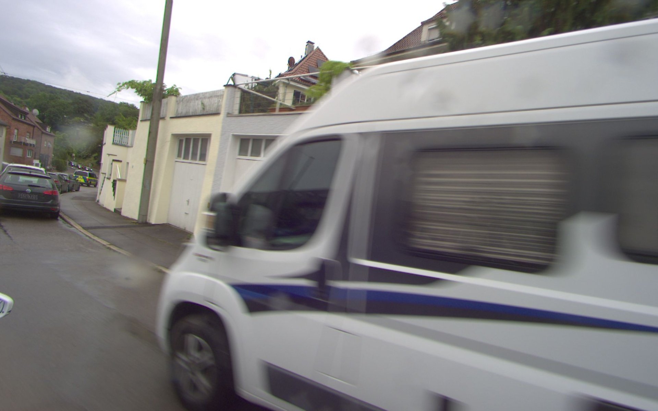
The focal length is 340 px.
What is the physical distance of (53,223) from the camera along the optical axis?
10828 millimetres

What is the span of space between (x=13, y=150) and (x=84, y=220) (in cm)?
6095

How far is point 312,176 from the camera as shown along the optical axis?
2845 millimetres

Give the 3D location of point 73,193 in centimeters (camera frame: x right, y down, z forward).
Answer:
(-1986, -158, 2610)

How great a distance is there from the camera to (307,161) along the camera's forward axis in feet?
8.34

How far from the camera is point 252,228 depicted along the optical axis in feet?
7.62

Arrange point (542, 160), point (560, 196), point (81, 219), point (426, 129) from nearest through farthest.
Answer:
point (560, 196), point (542, 160), point (426, 129), point (81, 219)

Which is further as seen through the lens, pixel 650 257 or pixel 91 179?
pixel 91 179

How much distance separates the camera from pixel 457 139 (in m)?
1.58

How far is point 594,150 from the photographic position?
1281mm

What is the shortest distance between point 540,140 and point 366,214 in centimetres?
85

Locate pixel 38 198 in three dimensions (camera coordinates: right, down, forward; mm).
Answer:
(-9189, -493, 10648)

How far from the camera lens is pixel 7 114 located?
53.0 m

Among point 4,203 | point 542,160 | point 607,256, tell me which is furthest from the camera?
point 4,203

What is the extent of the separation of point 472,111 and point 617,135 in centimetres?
56

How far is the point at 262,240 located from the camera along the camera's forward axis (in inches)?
90.4

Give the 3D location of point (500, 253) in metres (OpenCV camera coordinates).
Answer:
(0.78, 0.17, 1.56)

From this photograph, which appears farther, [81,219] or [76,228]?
[81,219]

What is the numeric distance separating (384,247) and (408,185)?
326mm

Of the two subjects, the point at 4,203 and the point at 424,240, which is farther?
the point at 4,203

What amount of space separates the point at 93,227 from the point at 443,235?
39.4ft

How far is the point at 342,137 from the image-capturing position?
197 cm

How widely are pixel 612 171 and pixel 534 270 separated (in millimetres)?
454
